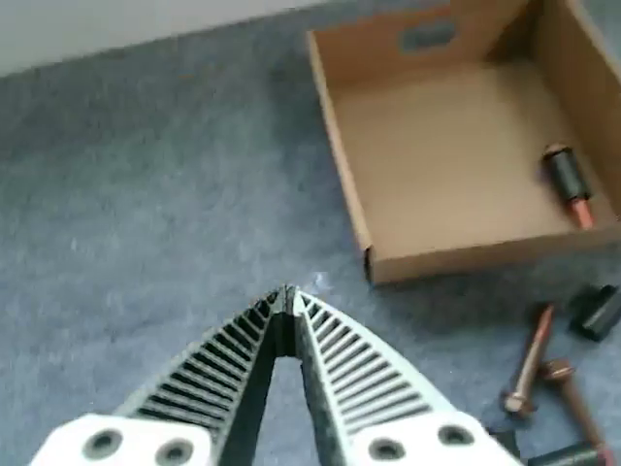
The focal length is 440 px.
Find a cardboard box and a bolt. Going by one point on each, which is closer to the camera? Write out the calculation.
Cardboard box: at (441, 130), depth ≈ 34.0 cm
Bolt: at (557, 371), depth ≈ 24.8 cm
Depths: 24.8 < 34.0
Closer: bolt
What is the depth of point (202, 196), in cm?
34.8
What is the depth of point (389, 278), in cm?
27.9
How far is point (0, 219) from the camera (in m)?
0.36
